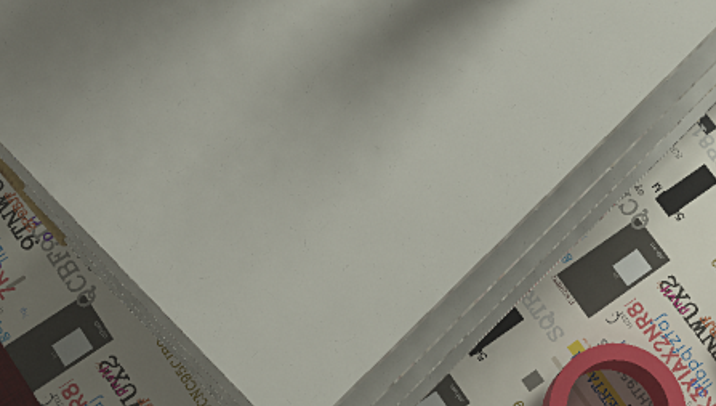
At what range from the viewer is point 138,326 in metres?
1.10

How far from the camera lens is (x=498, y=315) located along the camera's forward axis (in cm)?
108.2

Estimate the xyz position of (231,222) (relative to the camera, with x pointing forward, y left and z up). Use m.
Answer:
(0.670, 0.059, -0.009)

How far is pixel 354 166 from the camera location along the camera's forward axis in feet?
2.22

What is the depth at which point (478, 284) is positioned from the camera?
804mm

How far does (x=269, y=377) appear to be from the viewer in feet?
2.13

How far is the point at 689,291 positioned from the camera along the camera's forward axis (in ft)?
3.62

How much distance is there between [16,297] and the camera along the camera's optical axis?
1.10 meters

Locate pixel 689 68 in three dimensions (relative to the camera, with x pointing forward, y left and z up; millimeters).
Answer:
(839, -198, 80)

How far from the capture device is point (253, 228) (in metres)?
0.67

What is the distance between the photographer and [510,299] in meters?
1.08
